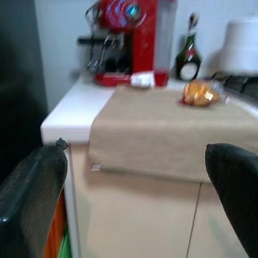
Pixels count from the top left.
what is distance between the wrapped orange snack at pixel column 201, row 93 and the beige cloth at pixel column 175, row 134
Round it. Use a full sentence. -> From the wrapped orange snack at pixel column 201, row 93 to the beige cloth at pixel column 175, row 134 it is 0.14 metres.
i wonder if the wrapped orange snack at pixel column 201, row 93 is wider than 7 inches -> no
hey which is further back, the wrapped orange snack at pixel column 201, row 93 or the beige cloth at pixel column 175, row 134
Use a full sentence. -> Comparing the wrapped orange snack at pixel column 201, row 93 with the beige cloth at pixel column 175, row 134, the object at greater depth is the wrapped orange snack.
